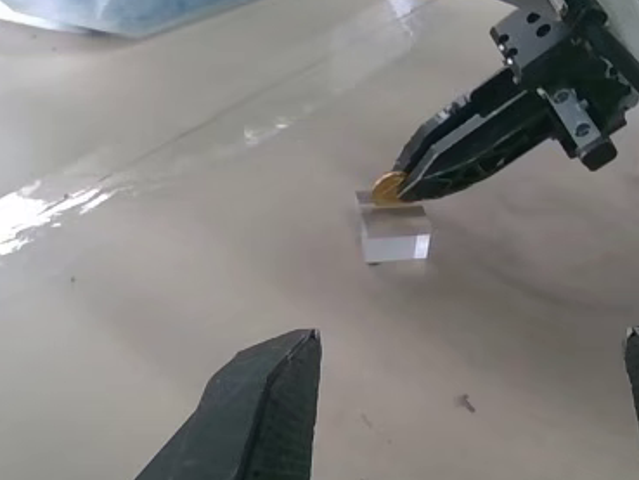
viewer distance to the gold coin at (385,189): 30.6cm
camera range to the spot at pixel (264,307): 28.0cm
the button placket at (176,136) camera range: Not in view
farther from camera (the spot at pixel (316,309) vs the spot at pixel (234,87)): The spot at pixel (234,87)
